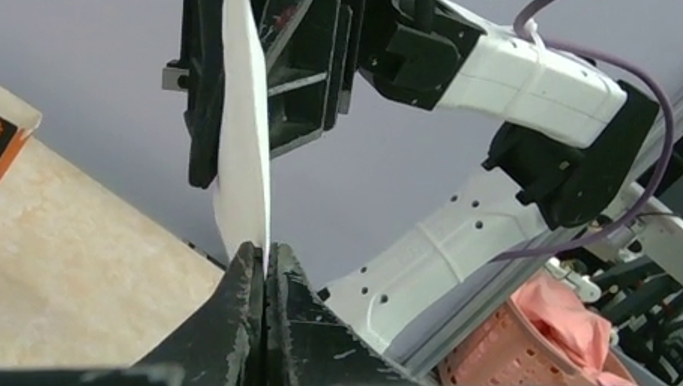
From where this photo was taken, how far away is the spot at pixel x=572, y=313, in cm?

106

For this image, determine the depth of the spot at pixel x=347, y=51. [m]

0.27

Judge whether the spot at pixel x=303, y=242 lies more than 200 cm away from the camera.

No

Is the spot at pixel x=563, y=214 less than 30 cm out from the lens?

No

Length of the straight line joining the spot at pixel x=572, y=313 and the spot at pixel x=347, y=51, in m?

0.90

